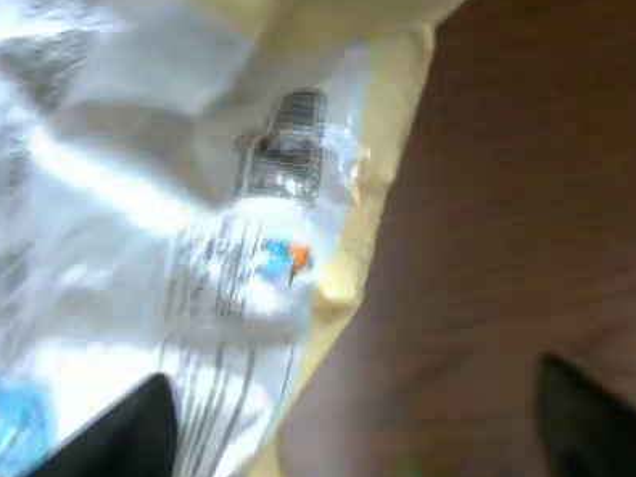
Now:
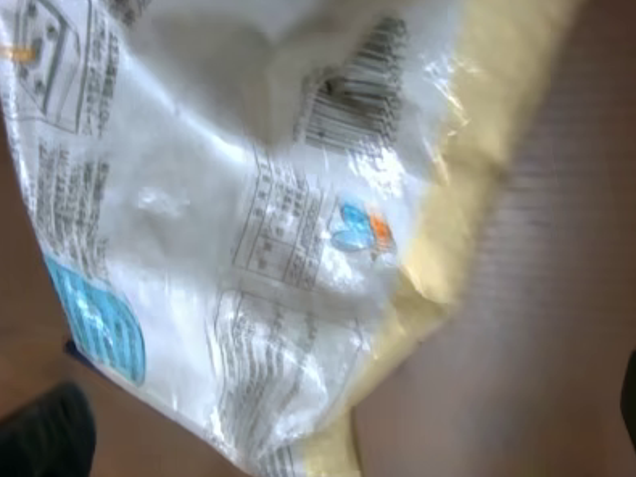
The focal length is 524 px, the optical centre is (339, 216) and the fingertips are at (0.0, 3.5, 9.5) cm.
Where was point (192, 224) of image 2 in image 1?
[121, 290]
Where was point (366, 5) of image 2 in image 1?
[275, 82]
